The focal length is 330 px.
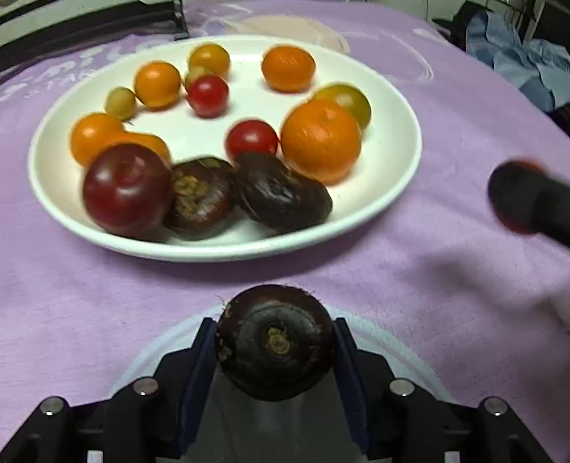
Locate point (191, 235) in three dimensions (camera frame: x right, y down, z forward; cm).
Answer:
(-4.2, 0.2, 14.1)

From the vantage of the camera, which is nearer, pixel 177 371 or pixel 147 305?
pixel 177 371

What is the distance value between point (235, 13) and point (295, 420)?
50.0 centimetres

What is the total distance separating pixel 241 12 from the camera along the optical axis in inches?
15.81

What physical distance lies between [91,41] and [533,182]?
1.607ft

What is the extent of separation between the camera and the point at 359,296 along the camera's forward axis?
0.488ft

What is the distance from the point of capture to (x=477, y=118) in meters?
0.27

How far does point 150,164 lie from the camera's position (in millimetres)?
116

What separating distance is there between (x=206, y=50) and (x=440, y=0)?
1.28 m

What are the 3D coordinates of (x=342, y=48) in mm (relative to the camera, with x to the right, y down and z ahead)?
(69, -214, 334)

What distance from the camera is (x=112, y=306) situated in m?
0.13

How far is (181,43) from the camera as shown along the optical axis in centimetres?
25.9

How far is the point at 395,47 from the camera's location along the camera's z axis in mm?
355

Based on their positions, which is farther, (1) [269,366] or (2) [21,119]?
(2) [21,119]

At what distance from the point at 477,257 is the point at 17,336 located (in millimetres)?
253

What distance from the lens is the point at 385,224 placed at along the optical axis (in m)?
0.18

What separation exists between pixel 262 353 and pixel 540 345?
154 mm

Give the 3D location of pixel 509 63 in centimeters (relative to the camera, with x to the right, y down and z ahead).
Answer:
(70.5, -53.0, 73.6)

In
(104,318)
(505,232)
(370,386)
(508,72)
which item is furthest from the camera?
(508,72)

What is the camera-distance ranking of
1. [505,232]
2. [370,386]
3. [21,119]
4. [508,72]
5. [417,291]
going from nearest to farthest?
[370,386] < [417,291] < [505,232] < [21,119] < [508,72]

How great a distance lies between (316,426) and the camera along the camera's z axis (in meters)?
0.11

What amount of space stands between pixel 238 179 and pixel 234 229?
0.092ft

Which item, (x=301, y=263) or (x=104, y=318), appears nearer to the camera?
(x=104, y=318)
